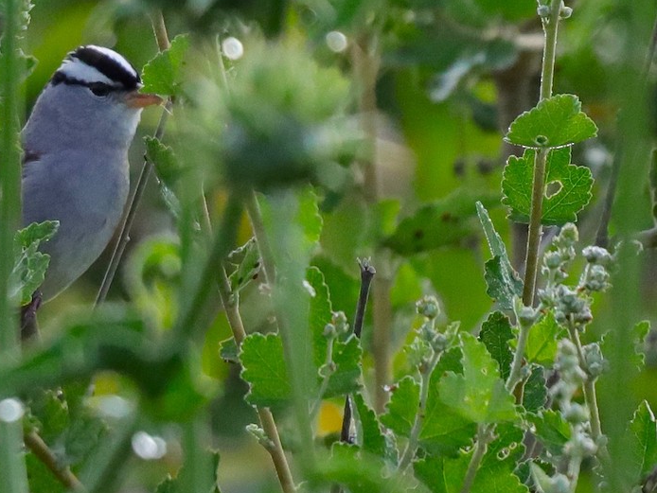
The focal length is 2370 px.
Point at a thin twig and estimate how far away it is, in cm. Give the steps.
Location: (357, 332)
Edges: (344, 441), (368, 259)
Span in the image = sqrt((368 - 344)^2 + (441 - 259)^2) = 184 px
True span ≈ 6.6 cm
Depth = focal length * true span / span in the image = 2370 * 6.6 / 184 = 85.0 cm
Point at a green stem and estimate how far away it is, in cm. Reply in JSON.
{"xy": [550, 75], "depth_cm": 85.0}
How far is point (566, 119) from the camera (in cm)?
82.5
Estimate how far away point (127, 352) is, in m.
0.632
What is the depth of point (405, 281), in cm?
107.1
